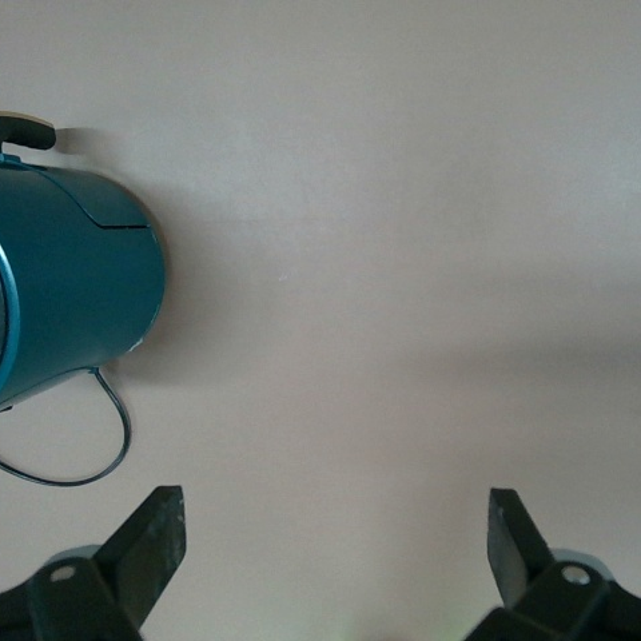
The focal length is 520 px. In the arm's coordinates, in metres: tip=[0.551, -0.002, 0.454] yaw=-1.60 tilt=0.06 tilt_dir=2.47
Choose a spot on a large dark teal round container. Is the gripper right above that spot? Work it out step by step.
Large dark teal round container: pixel (31, 307)
Going straight down, the gripper lands at: (374, 325)
Error right in the picture ~ -0.240 m
Error up in the picture ~ 0.051 m
Picture right, in the arm's axes = (cos(yaw), sin(yaw)) = (cos(-1.60), sin(-1.60)) = (-0.029, -1.000)
Picture up, in the arm's axes = (-sin(yaw), cos(yaw)) = (1.000, -0.029)
Move = error right * picture right + error up * picture up = -0.240 * (-0.029, -1.000) + 0.051 * (1.000, -0.029) = (0.058, 0.239) m
New position = tip + move = (0.551, -0.002) + (0.058, 0.239) = (0.609, 0.237) m
Distance to move = sqrt(0.058**2 + 0.239**2) = 0.246 m
Lined up (within 0.02 m)? 0.246 >= 0.02, so no
